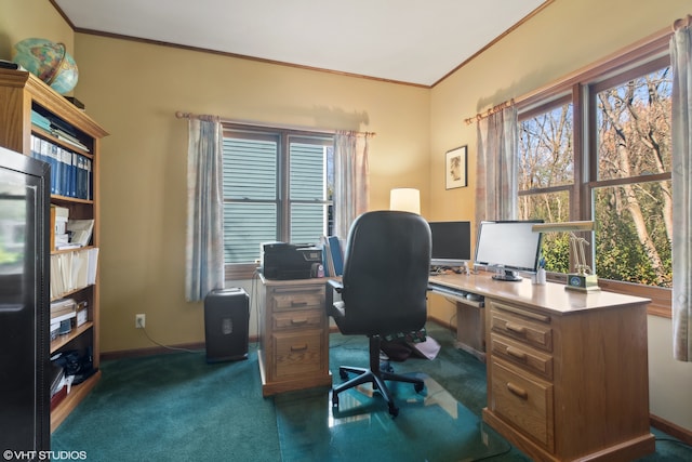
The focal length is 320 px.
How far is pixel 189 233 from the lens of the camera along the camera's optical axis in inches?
110

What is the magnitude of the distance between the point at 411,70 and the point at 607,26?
1.73 m

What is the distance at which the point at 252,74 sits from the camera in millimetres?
3092

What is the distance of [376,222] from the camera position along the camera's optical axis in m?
1.77

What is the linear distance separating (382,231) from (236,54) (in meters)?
2.45

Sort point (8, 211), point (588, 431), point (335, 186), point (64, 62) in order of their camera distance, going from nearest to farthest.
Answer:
point (8, 211), point (588, 431), point (64, 62), point (335, 186)

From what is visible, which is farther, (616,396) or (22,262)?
(616,396)

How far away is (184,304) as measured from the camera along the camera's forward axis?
114 inches

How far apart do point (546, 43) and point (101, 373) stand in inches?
165

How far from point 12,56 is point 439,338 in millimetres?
3813

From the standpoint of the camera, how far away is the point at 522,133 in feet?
9.07

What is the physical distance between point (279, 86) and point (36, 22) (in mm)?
1763

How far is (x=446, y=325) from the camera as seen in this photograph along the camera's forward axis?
11.3 feet

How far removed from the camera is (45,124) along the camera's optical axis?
1.76 meters

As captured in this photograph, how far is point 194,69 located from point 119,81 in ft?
2.03

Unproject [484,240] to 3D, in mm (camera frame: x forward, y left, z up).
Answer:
(2506, -1102, -77)

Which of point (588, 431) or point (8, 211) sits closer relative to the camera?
point (8, 211)

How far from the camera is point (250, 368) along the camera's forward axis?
8.38 ft

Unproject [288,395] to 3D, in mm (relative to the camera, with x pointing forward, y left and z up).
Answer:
(2125, 389, -1105)

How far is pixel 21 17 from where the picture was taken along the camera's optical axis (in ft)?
6.52

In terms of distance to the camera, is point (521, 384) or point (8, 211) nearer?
point (8, 211)

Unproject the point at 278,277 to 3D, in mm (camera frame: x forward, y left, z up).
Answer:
(2244, 480, -330)

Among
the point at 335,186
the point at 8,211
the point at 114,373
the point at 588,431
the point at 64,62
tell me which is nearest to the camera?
the point at 8,211
